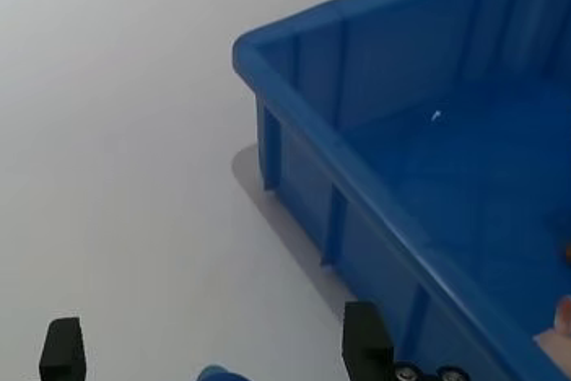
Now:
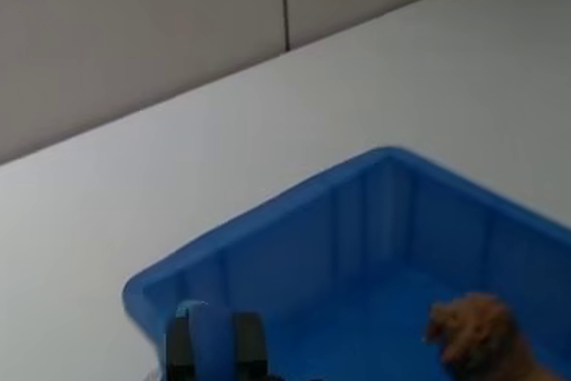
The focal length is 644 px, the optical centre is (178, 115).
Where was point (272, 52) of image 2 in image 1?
out of view
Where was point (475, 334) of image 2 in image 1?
out of view
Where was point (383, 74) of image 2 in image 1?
out of view
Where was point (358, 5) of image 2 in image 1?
out of view
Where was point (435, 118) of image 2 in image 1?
out of view
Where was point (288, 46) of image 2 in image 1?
out of view
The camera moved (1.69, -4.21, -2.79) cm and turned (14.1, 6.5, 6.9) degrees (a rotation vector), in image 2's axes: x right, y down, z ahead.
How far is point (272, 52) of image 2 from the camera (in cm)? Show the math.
Match in image 1: out of view, so can't triangulate
Depth ≈ 65.9 cm
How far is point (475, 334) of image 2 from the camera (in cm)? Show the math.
Match in image 1: out of view, so can't triangulate
Depth ≈ 23.9 cm
